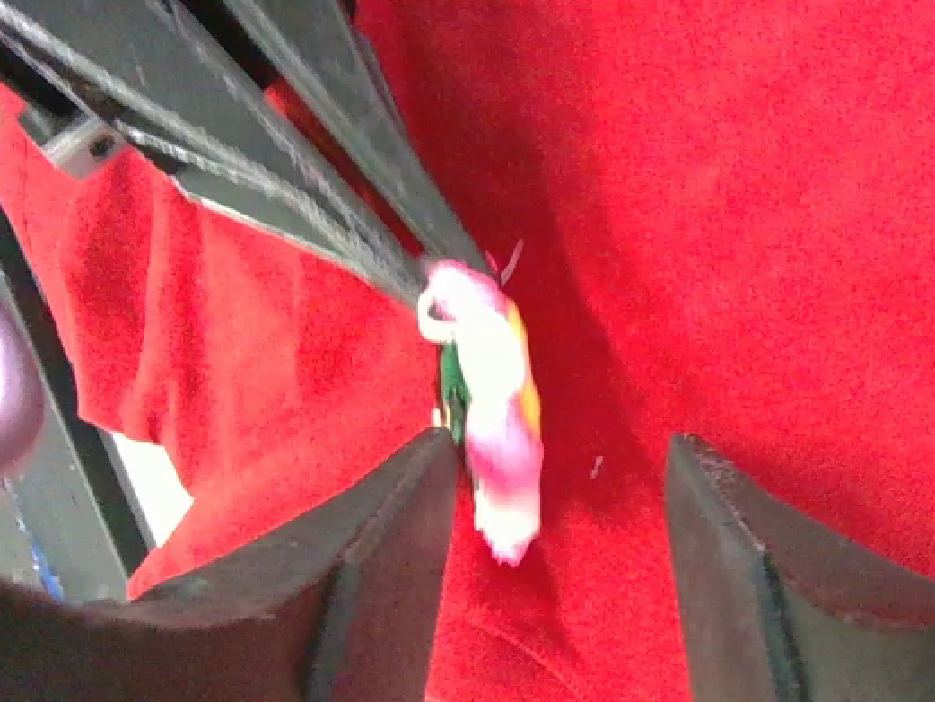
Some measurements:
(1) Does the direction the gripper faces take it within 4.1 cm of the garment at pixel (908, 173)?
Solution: no
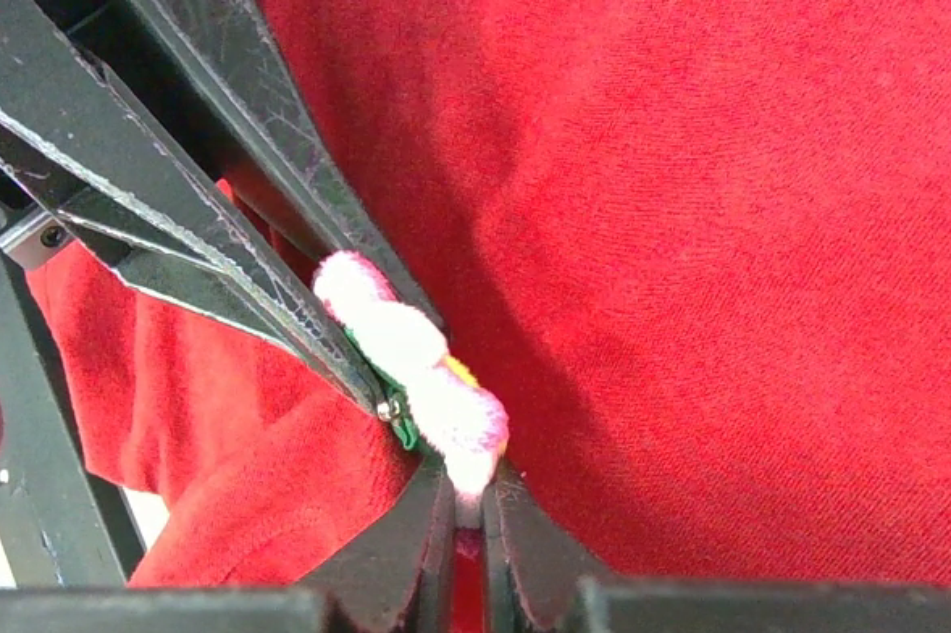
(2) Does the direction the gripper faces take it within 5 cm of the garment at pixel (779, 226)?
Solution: no
